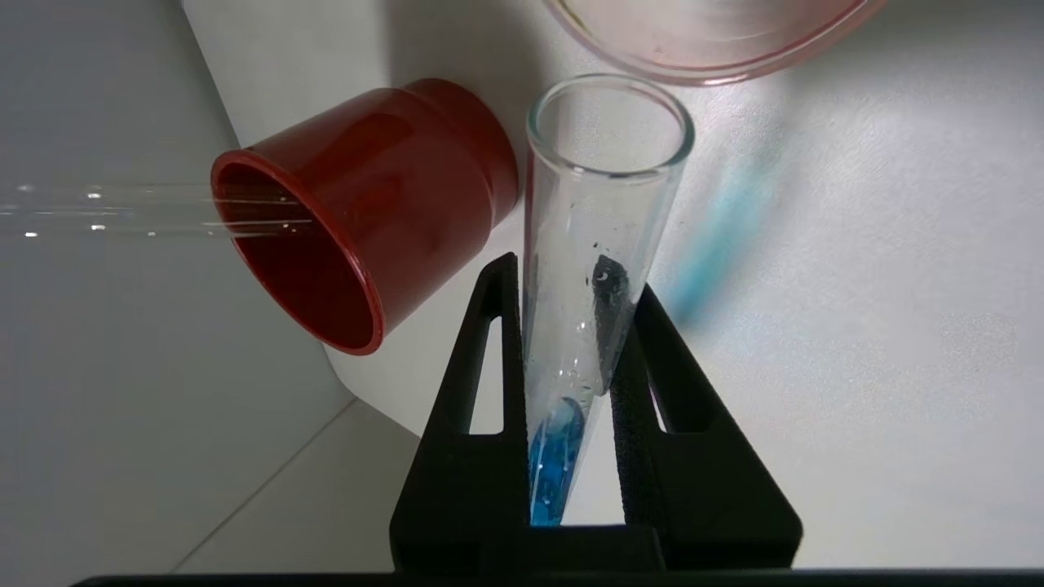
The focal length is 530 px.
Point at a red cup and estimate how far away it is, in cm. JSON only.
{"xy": [396, 169], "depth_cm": 17.3}
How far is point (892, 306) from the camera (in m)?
0.163
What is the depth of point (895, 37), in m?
0.125
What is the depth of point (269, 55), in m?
0.274
